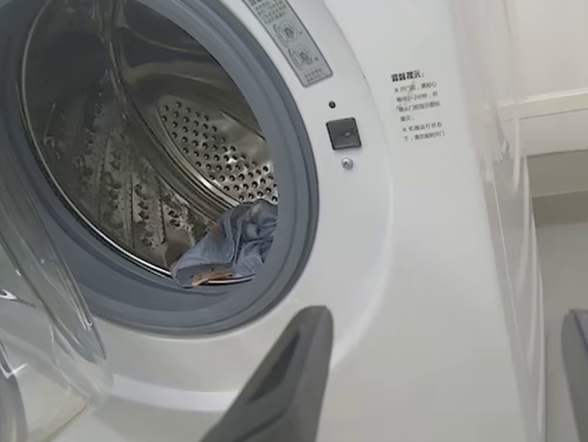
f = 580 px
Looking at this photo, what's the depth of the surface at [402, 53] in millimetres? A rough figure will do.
Approximately 359 mm.

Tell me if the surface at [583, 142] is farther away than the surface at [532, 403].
Yes.

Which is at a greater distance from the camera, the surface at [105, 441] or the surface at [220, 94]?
The surface at [220, 94].

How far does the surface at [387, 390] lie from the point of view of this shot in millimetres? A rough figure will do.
Approximately 482 mm.

